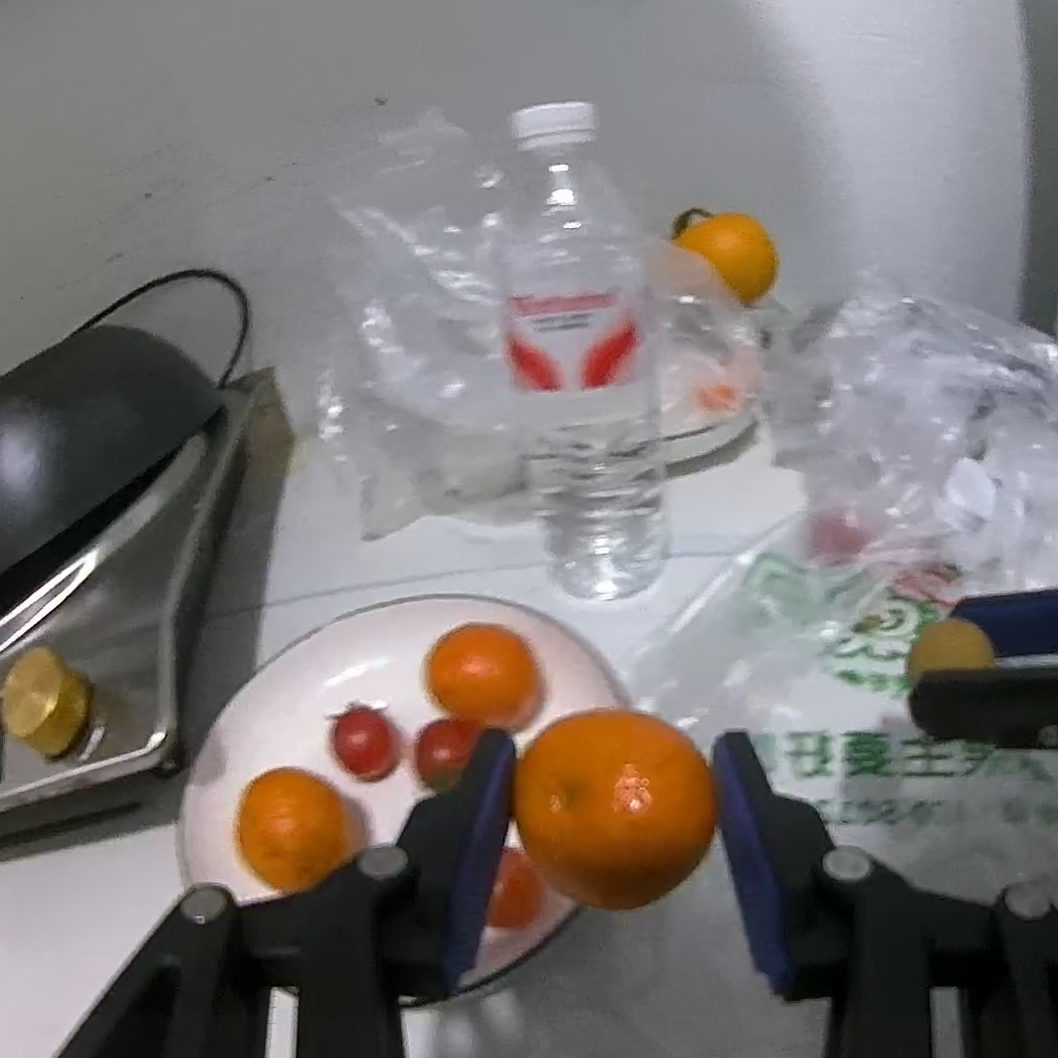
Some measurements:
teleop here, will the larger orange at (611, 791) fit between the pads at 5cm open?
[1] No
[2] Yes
[2] Yes
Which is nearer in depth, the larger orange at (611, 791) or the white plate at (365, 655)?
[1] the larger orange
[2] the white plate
[1] the larger orange
